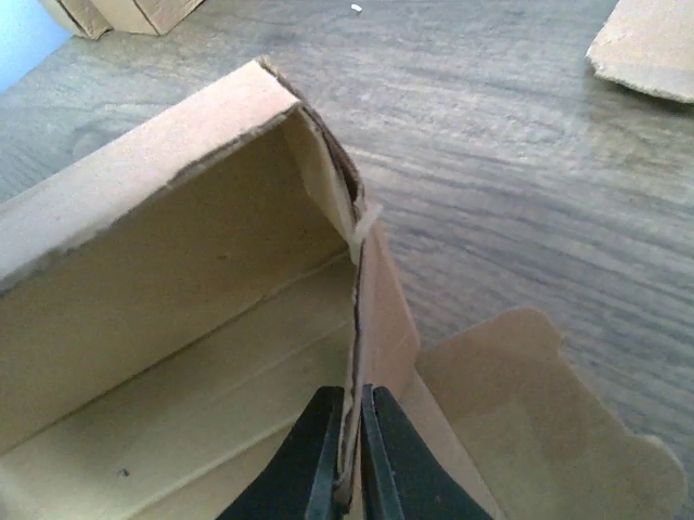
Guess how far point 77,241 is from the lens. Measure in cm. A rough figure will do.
Maybe 7 cm.

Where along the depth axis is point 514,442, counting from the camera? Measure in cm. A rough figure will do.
About 13 cm from the camera.

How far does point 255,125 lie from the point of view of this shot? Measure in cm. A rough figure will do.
The camera is 8 cm from point 255,125.

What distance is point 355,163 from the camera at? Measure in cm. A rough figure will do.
I'd say 22 cm.

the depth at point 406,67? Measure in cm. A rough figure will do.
Roughly 26 cm.

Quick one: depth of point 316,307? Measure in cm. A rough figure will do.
That's 18 cm.

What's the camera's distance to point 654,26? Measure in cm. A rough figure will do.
It's 20 cm away.

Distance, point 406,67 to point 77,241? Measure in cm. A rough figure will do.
Straight line: 23 cm.

